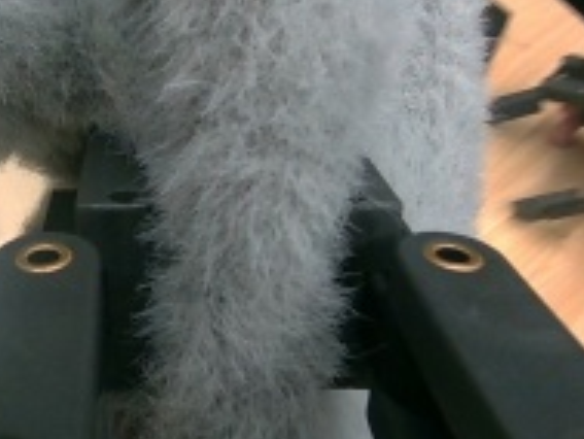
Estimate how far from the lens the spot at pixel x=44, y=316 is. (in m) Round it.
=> 0.06
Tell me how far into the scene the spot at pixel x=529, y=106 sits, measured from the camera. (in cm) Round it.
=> 52
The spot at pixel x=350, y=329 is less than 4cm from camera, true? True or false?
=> false
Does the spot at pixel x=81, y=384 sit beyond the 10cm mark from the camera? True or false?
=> false
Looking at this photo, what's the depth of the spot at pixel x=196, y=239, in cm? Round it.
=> 8
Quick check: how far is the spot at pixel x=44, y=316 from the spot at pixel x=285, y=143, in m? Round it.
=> 0.04
